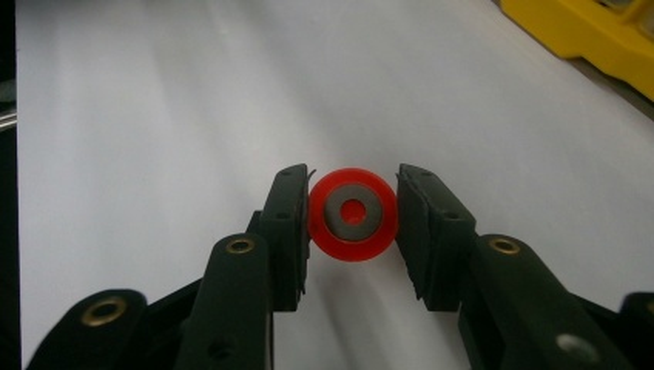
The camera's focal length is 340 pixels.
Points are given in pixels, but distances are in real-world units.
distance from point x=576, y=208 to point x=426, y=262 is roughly 11 centimeters
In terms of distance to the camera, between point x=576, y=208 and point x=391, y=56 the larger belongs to point x=391, y=56.
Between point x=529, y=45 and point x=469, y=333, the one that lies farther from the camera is point x=529, y=45.
